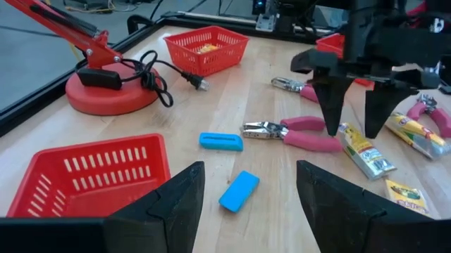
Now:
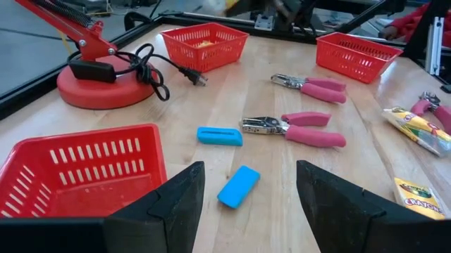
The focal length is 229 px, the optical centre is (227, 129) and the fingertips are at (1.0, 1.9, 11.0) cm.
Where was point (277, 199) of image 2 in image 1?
[275, 203]
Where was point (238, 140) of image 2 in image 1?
[239, 146]
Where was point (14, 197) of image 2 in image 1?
[34, 203]
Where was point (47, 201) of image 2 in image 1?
[62, 206]
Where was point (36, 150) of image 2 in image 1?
[52, 159]
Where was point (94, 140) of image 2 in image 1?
[105, 150]
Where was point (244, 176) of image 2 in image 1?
[244, 181]
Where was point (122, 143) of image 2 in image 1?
[130, 151]
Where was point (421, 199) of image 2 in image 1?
[409, 200]
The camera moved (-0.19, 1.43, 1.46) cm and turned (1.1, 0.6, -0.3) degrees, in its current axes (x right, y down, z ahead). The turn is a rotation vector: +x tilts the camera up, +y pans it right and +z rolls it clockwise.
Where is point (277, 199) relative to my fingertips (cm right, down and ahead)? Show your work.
Match in image 1: (275, 203)
Lens distortion: small
Without the rotation = (275, 203) rotated by (-1.1, -0.6, 0.3) degrees = (272, 208)
Shift in y = 208 - 199 = 9 px, too small to triangulate
Depth by eye ≈ 23.9 cm
Right of the camera = (x - centre x) · depth / focal length = (277 - 227) · 23.9 / 229 = 5.2 cm
Down from the camera = (y - centre y) · depth / focal length = (199 - 129) · 23.9 / 229 = 7.3 cm
From the fingertips = (right, down, depth) - fingertips = (5.2, 7.3, 23.9) - (1.0, 1.9, 11.0) = (4.2, 5.4, 12.9) cm
Between the fingers? no
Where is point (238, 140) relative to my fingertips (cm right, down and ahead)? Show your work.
Match in image 1: (239, 146)
Lens distortion: small
Without the rotation = (239, 146) rotated by (-1.1, -0.6, 0.3) degrees = (237, 150)
Shift in y = 150 - 140 = 10 px
Pixels from centre = 150 - 129 = 21 px
Depth = (focal length · move down - pixels from centre · move ahead) / shift = (229 · 1.43 - 21 · 1.46) / 10 = (327.47 - 30.66) / 10 = 296.81 / 10 = 29.7 cm
Right of the camera = (x - centre x) · depth / focal length = (238 - 227) · 29.7 / 229 = 1.4 cm
Down from the camera = (y - centre y) · depth / focal length = (140 - 129) · 29.7 / 229 = 1.4 cm
From the fingertips = (right, down, depth) - fingertips = (1.4, 1.4, 29.7) - (1.0, 1.9, 11.0) = (0.4, -0.5, 18.7) cm
Between the fingers? no
